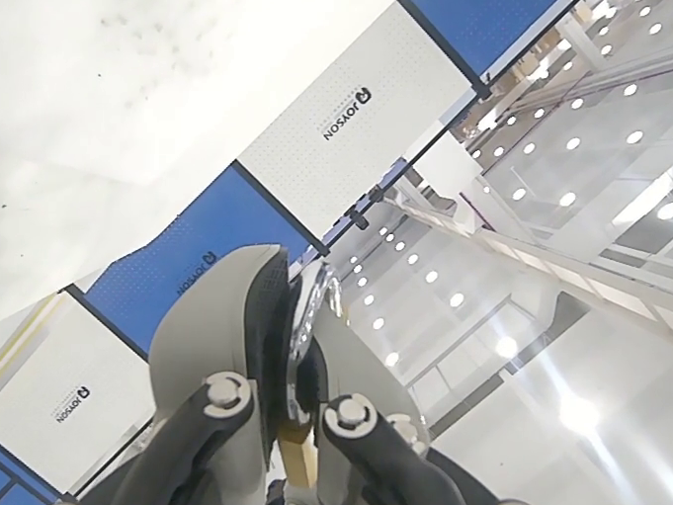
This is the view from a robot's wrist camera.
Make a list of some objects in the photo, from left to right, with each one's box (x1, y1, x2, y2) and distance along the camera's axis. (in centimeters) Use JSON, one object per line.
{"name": "blue partition panel", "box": [86, 165, 309, 354], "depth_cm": 364.8}
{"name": "white partition panel", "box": [240, 3, 469, 235], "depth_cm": 304.9}

